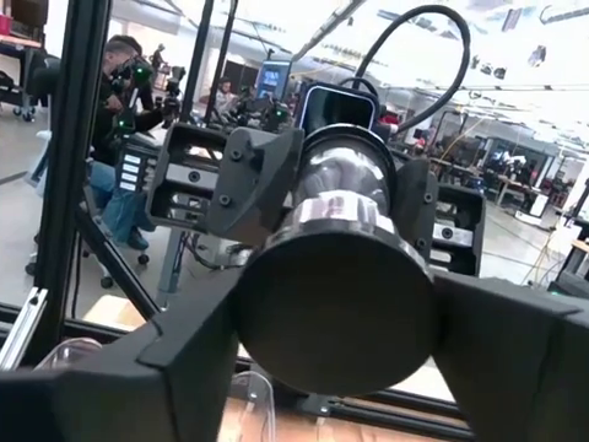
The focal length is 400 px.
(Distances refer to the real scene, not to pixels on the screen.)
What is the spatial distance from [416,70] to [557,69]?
1.80m

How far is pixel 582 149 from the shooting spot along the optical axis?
4861 millimetres

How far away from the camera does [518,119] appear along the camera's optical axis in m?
5.02

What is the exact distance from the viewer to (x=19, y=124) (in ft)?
17.14

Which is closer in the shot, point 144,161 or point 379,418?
point 379,418

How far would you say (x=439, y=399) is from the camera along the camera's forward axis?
705 millimetres

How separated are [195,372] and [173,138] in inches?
6.93

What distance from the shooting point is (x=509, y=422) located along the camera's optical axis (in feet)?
0.22

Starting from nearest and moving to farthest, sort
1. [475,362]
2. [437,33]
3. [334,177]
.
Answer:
[475,362], [334,177], [437,33]

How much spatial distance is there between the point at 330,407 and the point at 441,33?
4.83 meters

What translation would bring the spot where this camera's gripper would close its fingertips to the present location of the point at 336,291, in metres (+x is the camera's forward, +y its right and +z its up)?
(-0.023, -0.002, 0.003)

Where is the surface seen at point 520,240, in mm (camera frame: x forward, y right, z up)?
(5061, 2892, -242)

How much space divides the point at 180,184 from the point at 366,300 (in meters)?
0.15

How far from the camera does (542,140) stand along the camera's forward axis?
5.02 meters

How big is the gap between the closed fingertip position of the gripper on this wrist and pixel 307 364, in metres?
0.02

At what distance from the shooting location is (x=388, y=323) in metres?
0.09

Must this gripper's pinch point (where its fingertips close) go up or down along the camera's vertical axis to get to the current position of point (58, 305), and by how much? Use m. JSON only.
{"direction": "down", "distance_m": 0.100}

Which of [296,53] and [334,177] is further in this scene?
[296,53]

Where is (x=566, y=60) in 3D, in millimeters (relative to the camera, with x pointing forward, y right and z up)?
(4735, 3272, 1928)

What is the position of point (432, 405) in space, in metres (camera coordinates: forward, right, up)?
(0.686, 0.238, -0.319)

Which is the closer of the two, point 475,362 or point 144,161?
point 475,362

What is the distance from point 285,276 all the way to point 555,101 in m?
5.96

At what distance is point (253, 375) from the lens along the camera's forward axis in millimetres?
612

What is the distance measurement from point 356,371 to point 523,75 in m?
5.98

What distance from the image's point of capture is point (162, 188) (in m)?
0.22

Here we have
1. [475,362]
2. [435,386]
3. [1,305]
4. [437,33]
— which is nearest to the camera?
[475,362]

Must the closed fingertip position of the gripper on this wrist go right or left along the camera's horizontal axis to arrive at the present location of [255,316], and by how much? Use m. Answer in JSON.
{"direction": "left", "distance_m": 0.020}
